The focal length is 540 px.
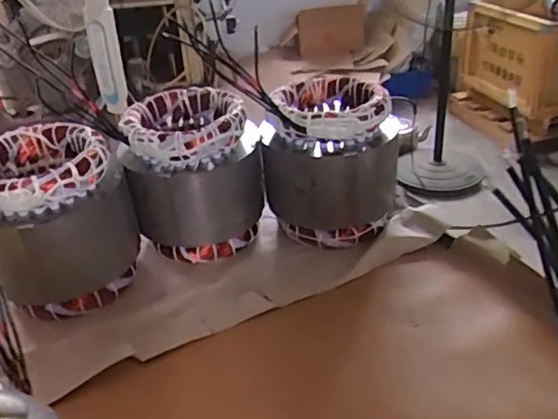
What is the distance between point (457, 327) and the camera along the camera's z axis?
0.503m

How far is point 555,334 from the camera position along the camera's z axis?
46.5 centimetres

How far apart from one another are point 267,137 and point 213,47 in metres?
2.137

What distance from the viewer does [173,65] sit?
2663mm

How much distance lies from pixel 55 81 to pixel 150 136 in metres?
2.194

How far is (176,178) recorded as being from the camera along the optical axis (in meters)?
0.554

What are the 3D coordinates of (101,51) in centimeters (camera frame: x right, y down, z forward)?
(-50.1, -44.4, 153.0)

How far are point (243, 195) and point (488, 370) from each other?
294 mm

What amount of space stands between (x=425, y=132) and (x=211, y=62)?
1.173m

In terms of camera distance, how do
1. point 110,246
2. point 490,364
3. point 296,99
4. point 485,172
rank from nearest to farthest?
point 490,364 < point 110,246 < point 296,99 < point 485,172

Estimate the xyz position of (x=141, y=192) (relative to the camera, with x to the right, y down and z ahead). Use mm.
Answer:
(-144, -17, 566)

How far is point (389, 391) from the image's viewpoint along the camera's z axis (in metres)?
0.460

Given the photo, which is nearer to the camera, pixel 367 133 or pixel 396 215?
pixel 367 133

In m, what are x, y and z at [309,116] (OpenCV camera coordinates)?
(0.030, -0.091, 0.535)

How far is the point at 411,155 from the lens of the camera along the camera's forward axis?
8.868 feet

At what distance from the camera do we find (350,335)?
20.22 inches

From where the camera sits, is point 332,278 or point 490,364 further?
point 332,278

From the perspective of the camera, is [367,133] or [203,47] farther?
[203,47]

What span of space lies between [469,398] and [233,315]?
0.724ft

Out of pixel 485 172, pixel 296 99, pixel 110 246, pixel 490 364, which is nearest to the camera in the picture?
pixel 490 364

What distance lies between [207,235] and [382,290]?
0.197 meters

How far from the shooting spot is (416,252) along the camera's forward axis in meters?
0.599

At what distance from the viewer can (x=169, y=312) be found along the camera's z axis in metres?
0.545
